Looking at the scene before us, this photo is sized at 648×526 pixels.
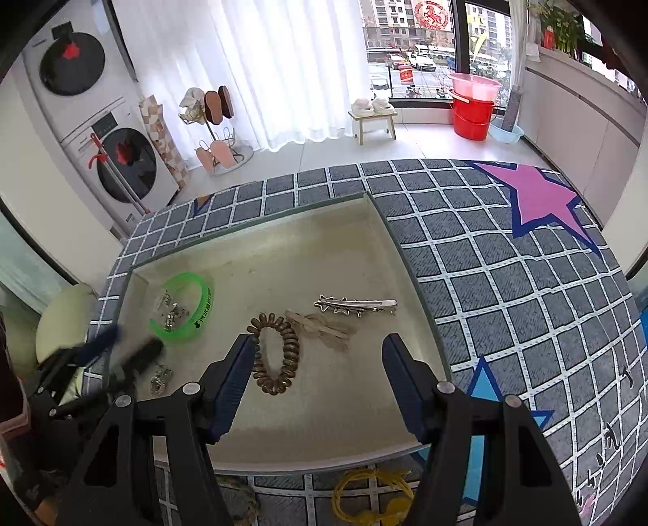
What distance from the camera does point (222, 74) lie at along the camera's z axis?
114.3 cm

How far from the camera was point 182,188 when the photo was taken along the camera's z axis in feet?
5.292

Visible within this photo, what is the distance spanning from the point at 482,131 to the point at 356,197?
5.664 feet

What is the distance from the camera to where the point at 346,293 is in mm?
202

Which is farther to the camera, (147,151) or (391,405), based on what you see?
(147,151)

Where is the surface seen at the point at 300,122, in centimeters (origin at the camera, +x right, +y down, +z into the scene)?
(-11.4, -105.6, 148.0)

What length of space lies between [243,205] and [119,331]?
219 mm

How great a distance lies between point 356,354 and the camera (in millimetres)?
171

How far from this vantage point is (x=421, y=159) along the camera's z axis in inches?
11.51

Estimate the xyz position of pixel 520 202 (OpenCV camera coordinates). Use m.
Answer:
(0.250, -0.091, 0.220)

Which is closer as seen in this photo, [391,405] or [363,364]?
[391,405]

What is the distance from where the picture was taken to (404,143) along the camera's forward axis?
1.357 metres

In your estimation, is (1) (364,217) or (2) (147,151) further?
(2) (147,151)

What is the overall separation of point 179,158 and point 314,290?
1.894 meters

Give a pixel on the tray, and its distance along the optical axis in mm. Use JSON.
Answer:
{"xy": [259, 243], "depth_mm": 244}

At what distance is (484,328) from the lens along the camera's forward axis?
16.0 centimetres

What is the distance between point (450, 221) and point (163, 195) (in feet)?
5.739

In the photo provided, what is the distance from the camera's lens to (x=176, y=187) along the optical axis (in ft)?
5.030

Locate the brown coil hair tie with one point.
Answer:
[276,354]
